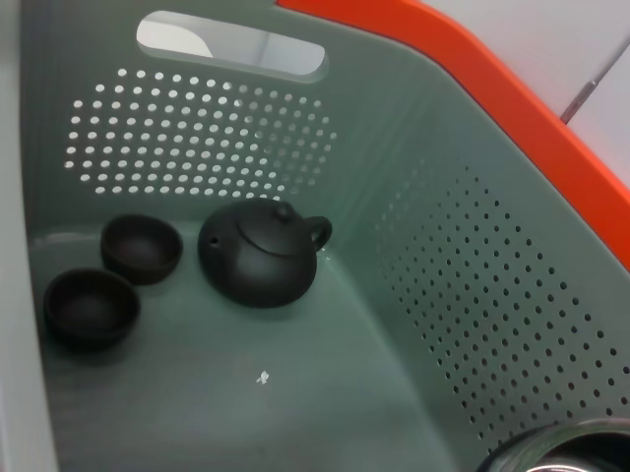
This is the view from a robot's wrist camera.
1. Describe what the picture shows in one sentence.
A black teapot and two small black cups sit inside a gray-green perforated plastic bin with an orange-red rim, with part of a dark round object at the bottom right.
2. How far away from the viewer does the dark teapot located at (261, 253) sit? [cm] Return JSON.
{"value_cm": 37.2}
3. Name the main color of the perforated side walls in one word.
Green
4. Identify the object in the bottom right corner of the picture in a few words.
A dark, shiny, round-rimmed object
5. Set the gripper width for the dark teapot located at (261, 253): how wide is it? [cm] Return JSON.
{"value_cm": 8.1}
